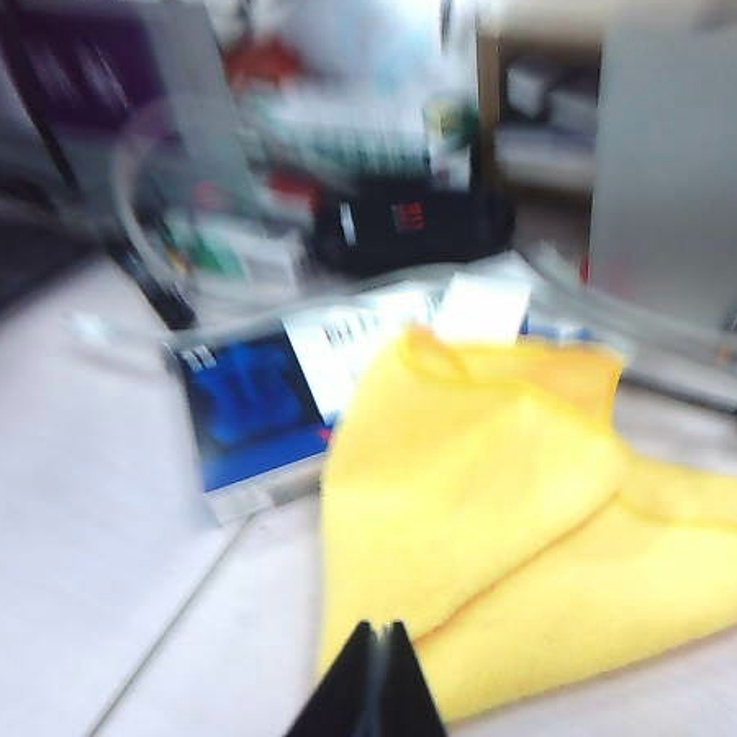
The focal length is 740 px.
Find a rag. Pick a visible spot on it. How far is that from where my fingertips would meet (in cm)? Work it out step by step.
Where the fingertips would meet: pixel (378, 631), depth ≈ 9.6 cm
Rag: pixel (538, 524), depth ≈ 26.7 cm
Forward = object depth - fingertip depth = 26.7 - 9.6 = 17.1 cm
Right of the fingertips ≈ 4.1 cm
Down from the fingertips ≈ 2.9 cm
Straight-line distance = √(forward² + right² + down²) = √(17.1² + 4.1² + 2.9²) = 17.8 cm
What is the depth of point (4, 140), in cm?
46.7
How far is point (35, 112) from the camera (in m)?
0.441
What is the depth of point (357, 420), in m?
0.295
